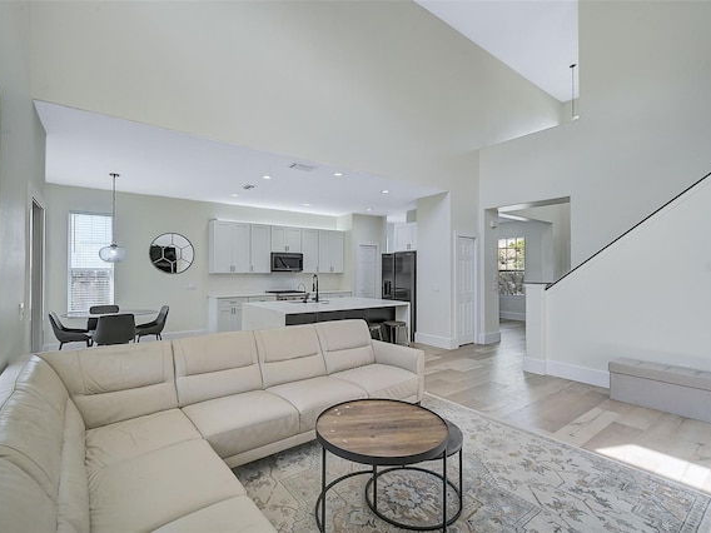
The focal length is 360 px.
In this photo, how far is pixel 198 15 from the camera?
3803 mm

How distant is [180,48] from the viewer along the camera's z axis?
371cm

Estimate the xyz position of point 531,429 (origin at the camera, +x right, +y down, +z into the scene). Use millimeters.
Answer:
(1514, 1409, 3158)

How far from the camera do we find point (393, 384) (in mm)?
3149

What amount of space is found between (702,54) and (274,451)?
6931mm

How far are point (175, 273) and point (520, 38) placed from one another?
7.96 metres

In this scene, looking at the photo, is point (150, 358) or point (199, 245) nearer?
point (150, 358)

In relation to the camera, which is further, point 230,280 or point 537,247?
point 537,247

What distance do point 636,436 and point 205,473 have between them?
340cm

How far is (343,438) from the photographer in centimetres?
191

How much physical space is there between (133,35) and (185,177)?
225 centimetres

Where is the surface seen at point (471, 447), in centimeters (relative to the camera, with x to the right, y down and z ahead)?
(89, 140, 283)

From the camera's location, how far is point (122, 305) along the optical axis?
649 centimetres

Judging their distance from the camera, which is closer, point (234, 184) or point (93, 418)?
point (93, 418)

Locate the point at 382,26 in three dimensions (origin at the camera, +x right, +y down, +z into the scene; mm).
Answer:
(405, -3667, 5551)

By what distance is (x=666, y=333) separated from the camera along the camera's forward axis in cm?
397

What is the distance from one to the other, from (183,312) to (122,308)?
1078mm

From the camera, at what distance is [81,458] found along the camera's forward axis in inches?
67.0

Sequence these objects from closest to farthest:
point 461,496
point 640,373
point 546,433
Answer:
point 461,496, point 546,433, point 640,373

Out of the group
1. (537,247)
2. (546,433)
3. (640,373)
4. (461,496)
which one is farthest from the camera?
(537,247)

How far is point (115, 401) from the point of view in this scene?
2.30m

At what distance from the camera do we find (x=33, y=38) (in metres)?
2.98

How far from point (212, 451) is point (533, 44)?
27.7ft
